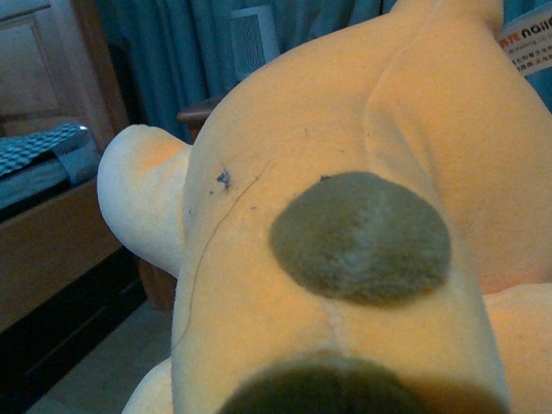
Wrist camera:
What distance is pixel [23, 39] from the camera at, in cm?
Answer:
89.2
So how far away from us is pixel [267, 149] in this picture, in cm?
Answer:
7.4
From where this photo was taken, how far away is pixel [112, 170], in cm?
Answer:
12.9
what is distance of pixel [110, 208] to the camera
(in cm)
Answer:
12.4
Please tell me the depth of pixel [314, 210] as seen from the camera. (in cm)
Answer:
6.2
